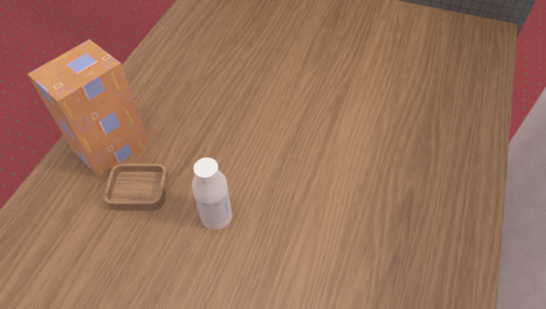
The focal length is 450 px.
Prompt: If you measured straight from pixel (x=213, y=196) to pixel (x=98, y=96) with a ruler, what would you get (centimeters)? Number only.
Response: 20.9

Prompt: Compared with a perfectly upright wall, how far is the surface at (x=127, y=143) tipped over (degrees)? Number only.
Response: 0

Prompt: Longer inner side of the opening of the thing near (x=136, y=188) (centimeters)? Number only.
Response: 7.5

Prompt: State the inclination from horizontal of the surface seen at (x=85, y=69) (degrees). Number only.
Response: 0

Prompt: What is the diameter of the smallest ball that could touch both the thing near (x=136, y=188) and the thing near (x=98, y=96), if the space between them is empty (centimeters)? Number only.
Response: 1.5

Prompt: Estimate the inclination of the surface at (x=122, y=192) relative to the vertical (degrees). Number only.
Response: 90

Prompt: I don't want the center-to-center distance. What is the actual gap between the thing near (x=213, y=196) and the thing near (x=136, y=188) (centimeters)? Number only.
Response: 5.9

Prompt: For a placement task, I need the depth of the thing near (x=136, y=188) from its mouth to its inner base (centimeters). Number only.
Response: 1.6

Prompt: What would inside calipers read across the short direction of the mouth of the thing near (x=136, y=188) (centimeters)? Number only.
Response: 6.2

